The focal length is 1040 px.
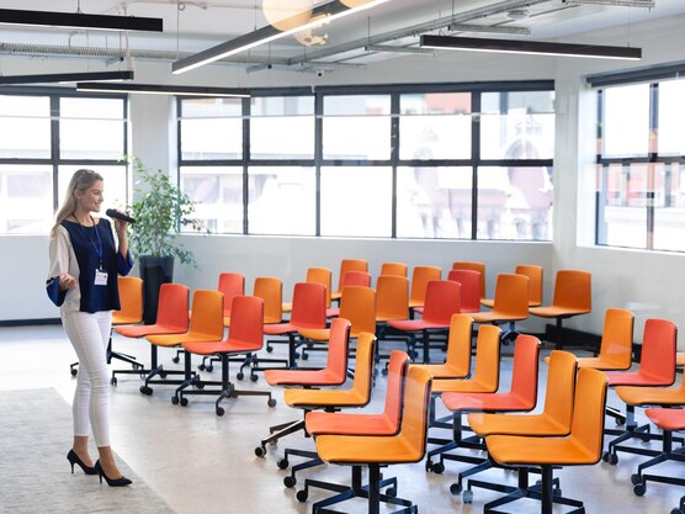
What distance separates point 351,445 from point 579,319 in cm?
706

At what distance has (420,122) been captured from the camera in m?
13.1

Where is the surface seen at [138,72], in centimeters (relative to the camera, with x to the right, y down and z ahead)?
(-270, -245, 1380)

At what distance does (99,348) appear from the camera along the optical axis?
5921mm

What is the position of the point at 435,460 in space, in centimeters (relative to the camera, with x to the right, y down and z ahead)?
(62, 135, 689)

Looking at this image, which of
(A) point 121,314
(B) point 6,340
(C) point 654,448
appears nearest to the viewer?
(C) point 654,448

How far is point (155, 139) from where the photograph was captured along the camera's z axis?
13.9 metres

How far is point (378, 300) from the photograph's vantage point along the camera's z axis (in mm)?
10660

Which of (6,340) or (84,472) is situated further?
(6,340)

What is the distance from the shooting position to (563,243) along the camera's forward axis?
1217cm

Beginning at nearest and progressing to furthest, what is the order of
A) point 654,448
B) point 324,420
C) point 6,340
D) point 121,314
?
point 324,420, point 654,448, point 121,314, point 6,340

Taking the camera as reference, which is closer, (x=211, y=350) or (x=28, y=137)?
(x=211, y=350)

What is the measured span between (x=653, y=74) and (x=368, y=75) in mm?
3759

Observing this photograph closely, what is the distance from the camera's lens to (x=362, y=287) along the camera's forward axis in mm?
9373

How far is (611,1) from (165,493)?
5508mm

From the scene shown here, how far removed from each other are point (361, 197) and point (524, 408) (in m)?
7.54

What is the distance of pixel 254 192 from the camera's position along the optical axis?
1407 centimetres

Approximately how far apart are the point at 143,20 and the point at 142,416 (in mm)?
3145

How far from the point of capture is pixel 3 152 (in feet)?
45.1

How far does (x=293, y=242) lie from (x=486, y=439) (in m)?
8.10

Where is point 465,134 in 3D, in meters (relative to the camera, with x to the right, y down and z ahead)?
(1.52, -1.51, 12.90)

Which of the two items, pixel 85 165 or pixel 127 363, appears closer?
pixel 127 363

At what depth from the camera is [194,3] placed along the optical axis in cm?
1029
